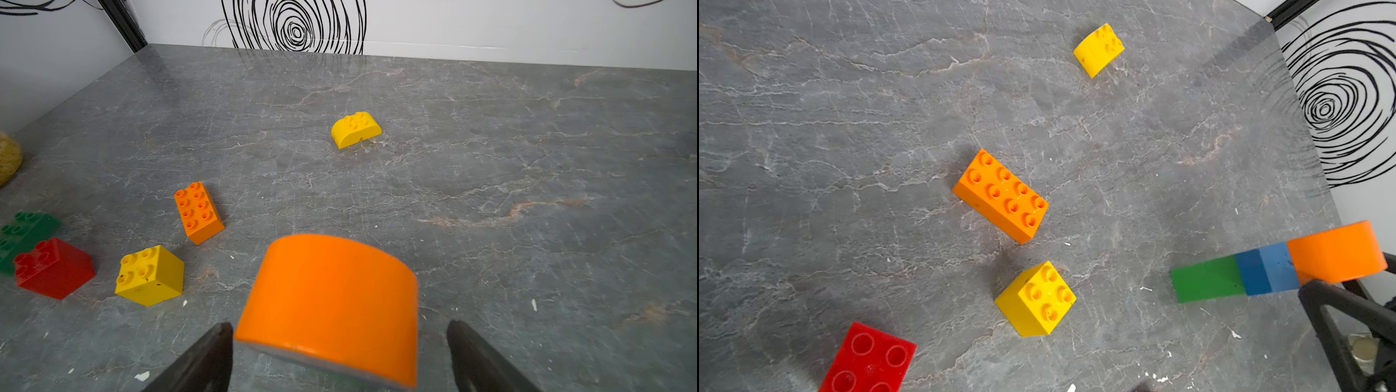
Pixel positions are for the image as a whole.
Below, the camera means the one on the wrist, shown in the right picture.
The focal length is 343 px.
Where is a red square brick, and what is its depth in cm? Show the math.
Pixel: (869, 370)
Opposite edges: (835, 358), (901, 384)
Size in pixels = sqrt((901 - 835)^2 + (384 - 358)^2) = 71 px
Physical size: about 3.1 cm
Depth = focal length * physical size / size in pixels = 343 * 3.1 / 71 = 15.0 cm
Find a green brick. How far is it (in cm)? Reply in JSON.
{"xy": [1205, 280], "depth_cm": 30.2}
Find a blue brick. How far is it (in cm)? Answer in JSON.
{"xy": [1270, 268], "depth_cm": 24.5}
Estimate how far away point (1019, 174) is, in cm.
27.7
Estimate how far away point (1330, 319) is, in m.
0.221
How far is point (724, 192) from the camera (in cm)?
17.7
